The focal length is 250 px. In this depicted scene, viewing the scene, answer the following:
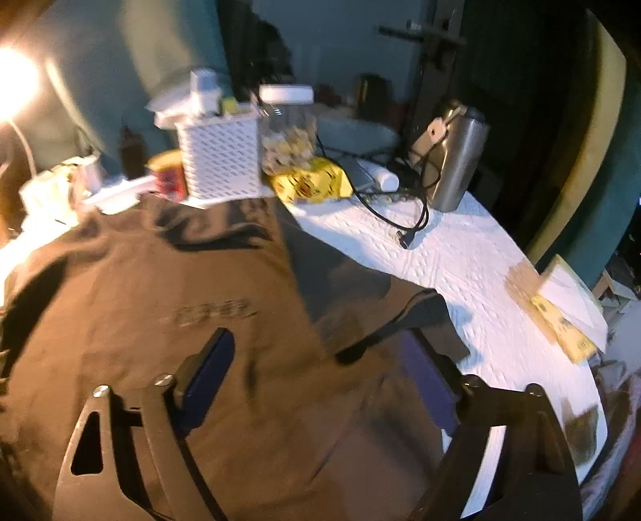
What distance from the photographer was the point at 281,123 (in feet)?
0.852

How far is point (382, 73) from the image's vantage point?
1.197 ft

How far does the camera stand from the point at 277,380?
155mm

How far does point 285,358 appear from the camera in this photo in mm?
168

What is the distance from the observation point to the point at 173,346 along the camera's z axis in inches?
6.37

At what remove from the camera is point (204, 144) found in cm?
24.3

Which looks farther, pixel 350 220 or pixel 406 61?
pixel 406 61

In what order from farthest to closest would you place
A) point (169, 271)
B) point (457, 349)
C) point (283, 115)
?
point (283, 115), point (169, 271), point (457, 349)

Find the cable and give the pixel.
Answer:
[406,237]

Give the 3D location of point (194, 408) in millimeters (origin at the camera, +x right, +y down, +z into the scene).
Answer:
(-41, 49, 65)

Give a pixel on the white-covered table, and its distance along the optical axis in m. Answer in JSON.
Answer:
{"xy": [481, 256], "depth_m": 0.273}

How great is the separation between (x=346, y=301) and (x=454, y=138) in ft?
0.846

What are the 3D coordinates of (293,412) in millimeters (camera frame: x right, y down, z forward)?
(-16, 99, 140)

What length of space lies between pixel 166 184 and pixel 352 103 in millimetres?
363

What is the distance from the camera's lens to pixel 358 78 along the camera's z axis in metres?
0.368

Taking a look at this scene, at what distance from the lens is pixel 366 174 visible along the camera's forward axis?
0.338 meters

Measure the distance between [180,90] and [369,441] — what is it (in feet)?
1.390

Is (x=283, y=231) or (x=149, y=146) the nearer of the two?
(x=283, y=231)

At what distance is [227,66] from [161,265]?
269 millimetres
